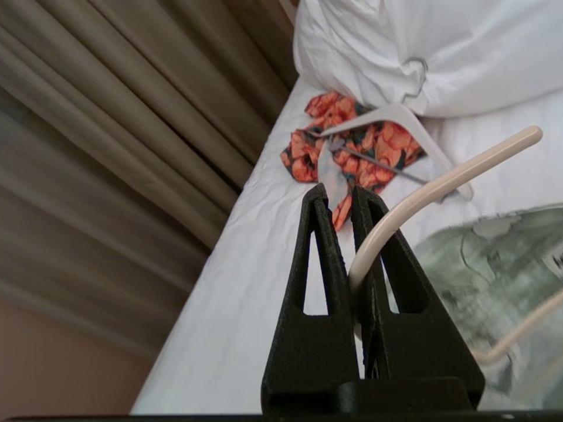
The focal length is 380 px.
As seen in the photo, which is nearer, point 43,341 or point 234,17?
point 43,341

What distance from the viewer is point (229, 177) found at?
1.746m

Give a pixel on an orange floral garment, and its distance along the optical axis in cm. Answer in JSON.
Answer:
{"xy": [360, 146], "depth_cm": 86.2}

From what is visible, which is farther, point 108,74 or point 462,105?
point 108,74

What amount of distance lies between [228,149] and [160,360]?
101.6 cm

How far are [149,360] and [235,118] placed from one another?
110.9 cm

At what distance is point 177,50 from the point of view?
1.627 meters

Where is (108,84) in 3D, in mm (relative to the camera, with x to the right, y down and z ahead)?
(-615, -452, 1401)

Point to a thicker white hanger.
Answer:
(401, 120)

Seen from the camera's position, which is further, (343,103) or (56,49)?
(56,49)

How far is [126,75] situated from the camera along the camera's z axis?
145.4 centimetres

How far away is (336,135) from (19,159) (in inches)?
42.89

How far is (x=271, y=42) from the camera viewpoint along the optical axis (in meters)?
1.879

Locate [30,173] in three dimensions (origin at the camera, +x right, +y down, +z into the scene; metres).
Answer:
(-0.848, -0.126, 1.352)

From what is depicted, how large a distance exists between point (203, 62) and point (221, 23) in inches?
7.74

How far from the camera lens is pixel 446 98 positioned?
70.9 centimetres

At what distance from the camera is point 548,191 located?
566 millimetres

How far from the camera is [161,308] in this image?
1624 millimetres

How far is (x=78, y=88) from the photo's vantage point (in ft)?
4.501
